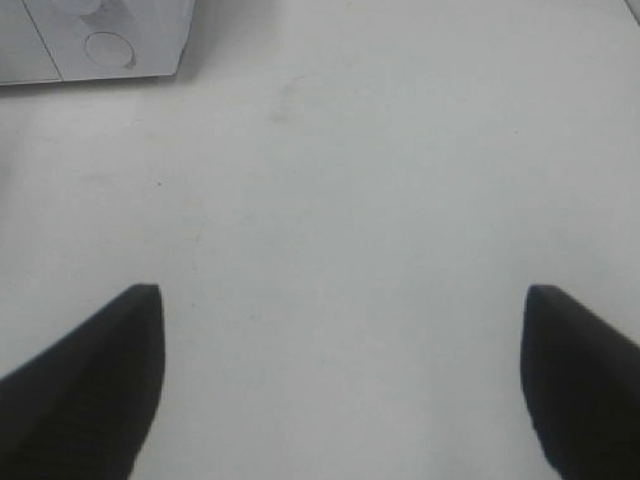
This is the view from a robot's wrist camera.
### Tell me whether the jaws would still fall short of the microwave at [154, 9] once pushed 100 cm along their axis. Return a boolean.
False

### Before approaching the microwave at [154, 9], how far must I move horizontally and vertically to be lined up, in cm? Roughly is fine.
13 left and 1 up

